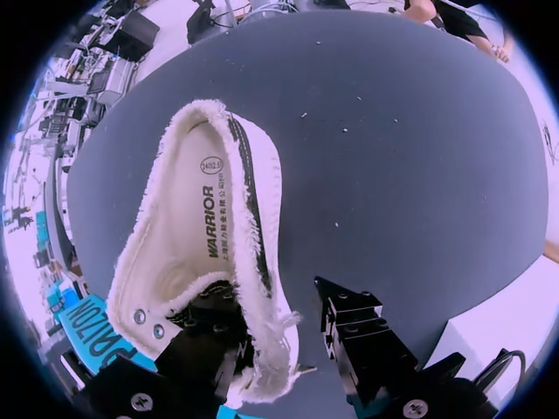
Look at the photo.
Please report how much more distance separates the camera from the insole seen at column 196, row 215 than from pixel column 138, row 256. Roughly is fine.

0.03 m

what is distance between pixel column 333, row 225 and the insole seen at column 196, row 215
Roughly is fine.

0.09 m

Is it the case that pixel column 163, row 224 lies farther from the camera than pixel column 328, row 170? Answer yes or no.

no

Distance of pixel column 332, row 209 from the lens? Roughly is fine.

0.13 m

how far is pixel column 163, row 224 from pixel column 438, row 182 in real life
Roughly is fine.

0.20 m

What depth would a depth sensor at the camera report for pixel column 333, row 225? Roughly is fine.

0.13 m

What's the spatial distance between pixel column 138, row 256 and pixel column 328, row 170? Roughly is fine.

0.13 m

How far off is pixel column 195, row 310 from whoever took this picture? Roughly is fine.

0.07 m

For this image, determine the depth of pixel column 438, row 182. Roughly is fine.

0.11 m

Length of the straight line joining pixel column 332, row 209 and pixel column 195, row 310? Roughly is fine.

0.11 m

